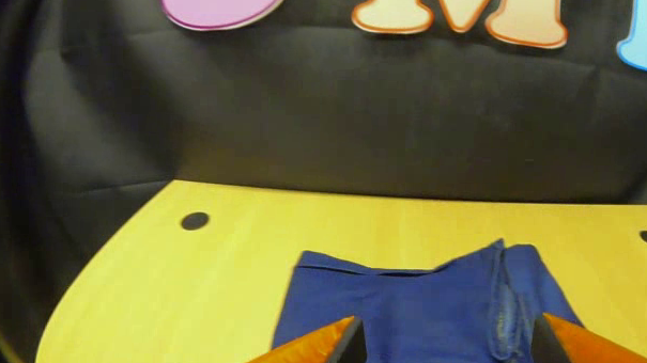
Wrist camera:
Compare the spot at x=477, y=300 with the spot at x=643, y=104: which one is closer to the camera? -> the spot at x=477, y=300
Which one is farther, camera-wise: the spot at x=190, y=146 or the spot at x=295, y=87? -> the spot at x=190, y=146
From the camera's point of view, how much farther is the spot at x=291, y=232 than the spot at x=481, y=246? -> 7.4 cm
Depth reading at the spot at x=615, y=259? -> 37.0 cm
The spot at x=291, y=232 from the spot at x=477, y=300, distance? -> 31.4 cm
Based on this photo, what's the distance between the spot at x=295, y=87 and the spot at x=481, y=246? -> 41.2 cm
